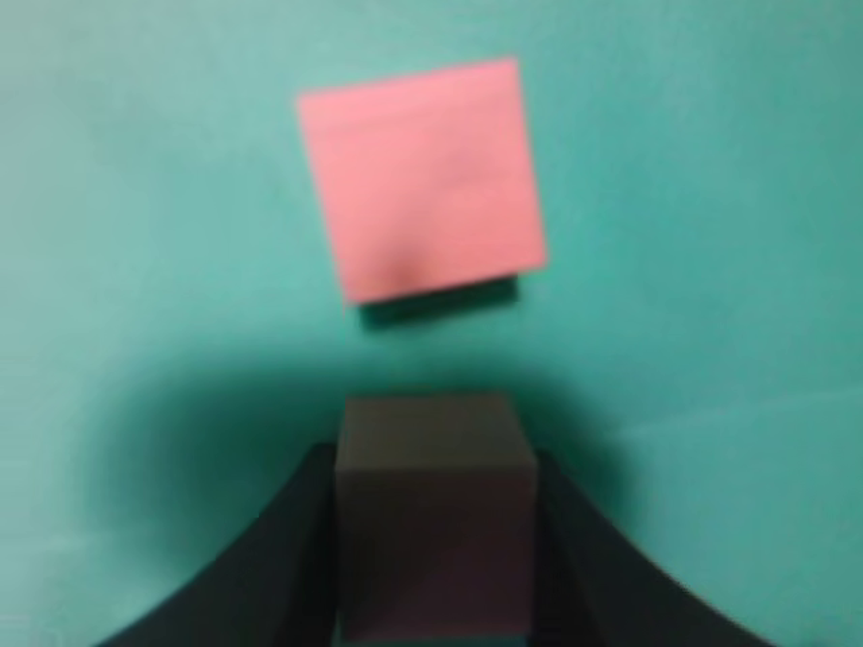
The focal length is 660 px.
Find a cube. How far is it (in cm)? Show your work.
Position in the image: (436, 471)
Opposite edges: (338, 520), (534, 514)
Size in the image = √((534 - 338)² + (520 - 514)²) = 196 px
Physical size ≈ 3.0 cm
Distance from the camera = focal length × physical size / size in the image = 660 × 3.0 / 196 = 10.1 cm
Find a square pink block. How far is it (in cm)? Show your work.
Position in the image: (421, 158)
Opposite edges: (406, 77), (442, 287)
Size in the image = √((442 - 406)² + (287 - 77)²) = 213 px
Physical size ≈ 3.0 cm
Distance from the camera = focal length × physical size / size in the image = 660 × 3.0 / 213 = 9.3 cm
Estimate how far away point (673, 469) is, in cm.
13.9
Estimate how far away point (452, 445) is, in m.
0.11
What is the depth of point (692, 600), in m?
0.07
